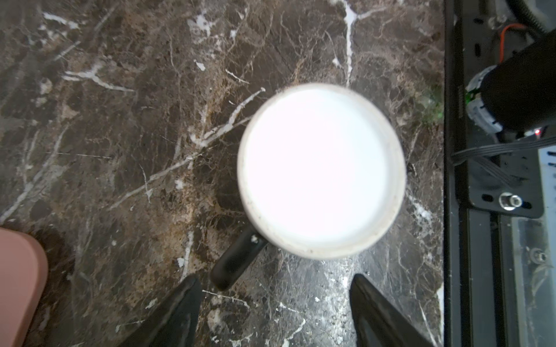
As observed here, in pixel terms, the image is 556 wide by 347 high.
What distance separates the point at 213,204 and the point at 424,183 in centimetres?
19.7

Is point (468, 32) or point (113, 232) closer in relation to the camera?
point (113, 232)

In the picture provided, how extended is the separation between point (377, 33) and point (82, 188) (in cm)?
32.4

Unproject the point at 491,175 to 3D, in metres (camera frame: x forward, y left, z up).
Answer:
(0.173, -0.193, -0.002)

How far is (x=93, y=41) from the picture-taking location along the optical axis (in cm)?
19.7

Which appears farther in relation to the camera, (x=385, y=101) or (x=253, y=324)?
(x=385, y=101)

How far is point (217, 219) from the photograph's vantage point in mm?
170

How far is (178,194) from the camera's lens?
172mm

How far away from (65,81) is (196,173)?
0.512ft

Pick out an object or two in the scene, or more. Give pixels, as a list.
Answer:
- black handle (237,261)

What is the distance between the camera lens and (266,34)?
0.21 metres

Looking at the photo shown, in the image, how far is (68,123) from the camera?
0.591ft

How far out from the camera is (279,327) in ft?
0.51

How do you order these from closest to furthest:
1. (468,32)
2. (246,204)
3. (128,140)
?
(246,204)
(128,140)
(468,32)

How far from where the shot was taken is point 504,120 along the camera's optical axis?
0.17 metres

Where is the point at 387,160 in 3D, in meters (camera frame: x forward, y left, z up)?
(0.096, -0.055, 0.006)

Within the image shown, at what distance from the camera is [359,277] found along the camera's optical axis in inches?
3.48

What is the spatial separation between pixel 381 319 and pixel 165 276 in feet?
0.53
